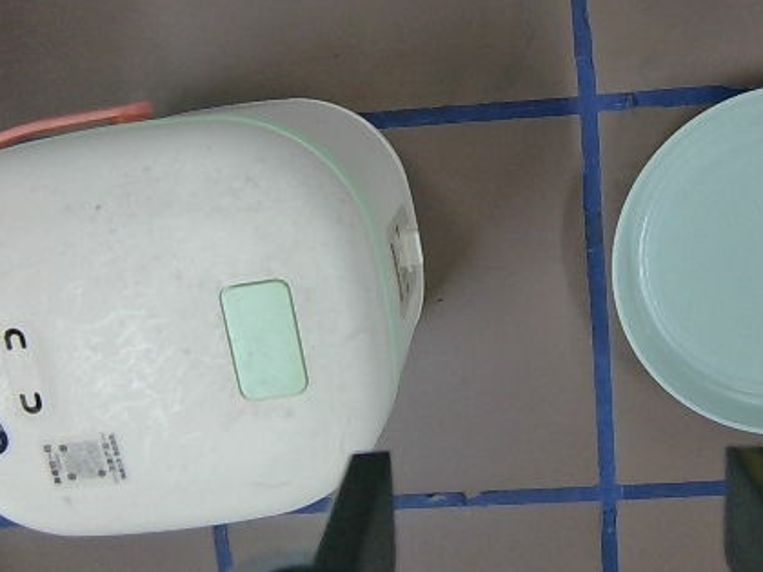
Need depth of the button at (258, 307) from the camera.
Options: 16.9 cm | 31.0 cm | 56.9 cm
31.0 cm
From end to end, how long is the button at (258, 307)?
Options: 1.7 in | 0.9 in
1.7 in
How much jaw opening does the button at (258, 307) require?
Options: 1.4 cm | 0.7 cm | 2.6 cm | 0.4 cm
2.6 cm
